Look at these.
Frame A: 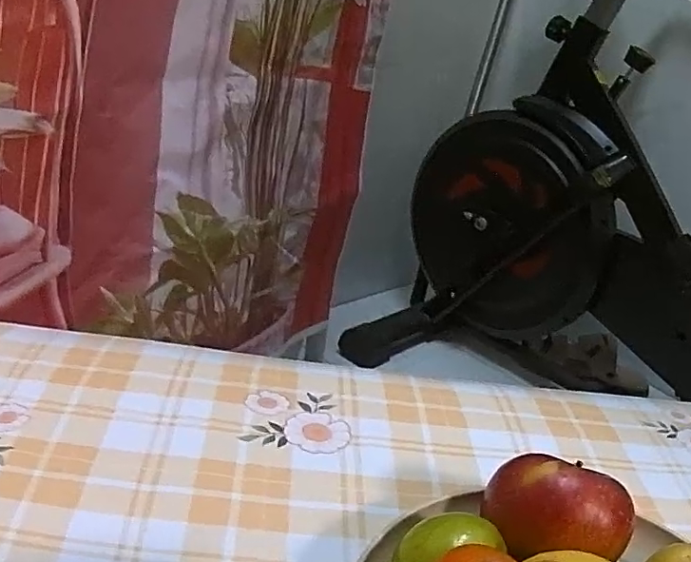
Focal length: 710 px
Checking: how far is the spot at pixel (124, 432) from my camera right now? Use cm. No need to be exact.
37
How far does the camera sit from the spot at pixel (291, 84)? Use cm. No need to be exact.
87
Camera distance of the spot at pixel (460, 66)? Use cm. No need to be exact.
160
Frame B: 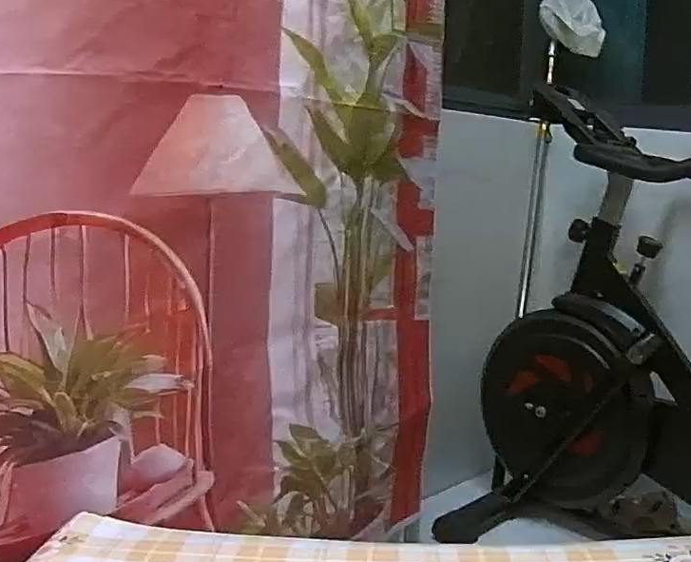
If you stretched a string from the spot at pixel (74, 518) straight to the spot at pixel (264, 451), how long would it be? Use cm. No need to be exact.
33
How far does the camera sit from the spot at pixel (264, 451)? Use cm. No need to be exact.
98
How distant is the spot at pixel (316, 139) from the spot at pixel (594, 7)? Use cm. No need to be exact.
125
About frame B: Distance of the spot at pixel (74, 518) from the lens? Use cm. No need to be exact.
69
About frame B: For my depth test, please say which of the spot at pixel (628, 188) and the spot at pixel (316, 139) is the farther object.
spot at pixel (628, 188)
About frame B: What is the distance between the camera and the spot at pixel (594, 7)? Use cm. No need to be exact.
182
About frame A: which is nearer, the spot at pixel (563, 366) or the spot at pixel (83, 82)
spot at pixel (83, 82)
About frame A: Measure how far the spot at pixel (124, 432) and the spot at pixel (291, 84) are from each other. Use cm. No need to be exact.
59
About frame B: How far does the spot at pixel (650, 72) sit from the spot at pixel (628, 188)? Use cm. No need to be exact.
59
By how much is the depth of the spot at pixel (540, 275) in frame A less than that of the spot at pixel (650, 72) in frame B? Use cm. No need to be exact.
42
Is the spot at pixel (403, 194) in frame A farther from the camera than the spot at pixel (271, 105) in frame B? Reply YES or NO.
YES
